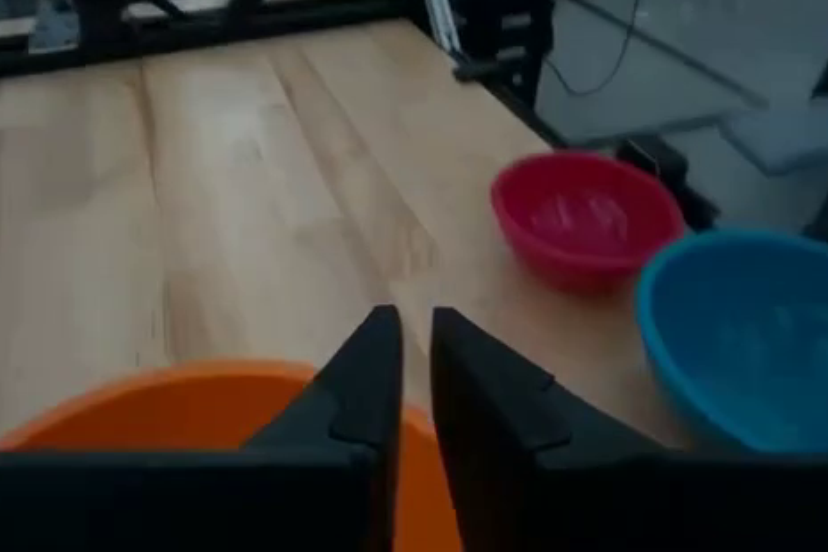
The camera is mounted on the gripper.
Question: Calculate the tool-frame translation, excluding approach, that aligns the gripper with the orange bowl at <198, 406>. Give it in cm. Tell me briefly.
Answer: The gripper should go 8.0 centimetres left and 8.4 centimetres down.

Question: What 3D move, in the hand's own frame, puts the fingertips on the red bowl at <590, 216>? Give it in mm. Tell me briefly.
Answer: Go 138 millimetres right, 67 millimetres down and 283 millimetres forward.

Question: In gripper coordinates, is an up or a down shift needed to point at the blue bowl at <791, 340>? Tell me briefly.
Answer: Move the gripper down.

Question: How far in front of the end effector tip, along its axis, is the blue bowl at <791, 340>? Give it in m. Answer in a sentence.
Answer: The gripper's remaining advance to be level with the blue bowl at <791, 340> is 0.177 metres.

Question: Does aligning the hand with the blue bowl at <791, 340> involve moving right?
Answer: yes

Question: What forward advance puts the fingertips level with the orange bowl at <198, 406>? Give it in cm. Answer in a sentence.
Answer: Projected onto the approach axis, the distance from the fingertips to the orange bowl at <198, 406> comes to 9.2 centimetres.

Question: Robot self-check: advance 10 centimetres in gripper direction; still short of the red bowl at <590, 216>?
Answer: yes

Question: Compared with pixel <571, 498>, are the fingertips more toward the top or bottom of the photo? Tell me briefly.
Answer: The fingertips are closer to the top edge than pixel <571, 498>.

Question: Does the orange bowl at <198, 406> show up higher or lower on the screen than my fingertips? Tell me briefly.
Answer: The orange bowl at <198, 406> is lower in the image.

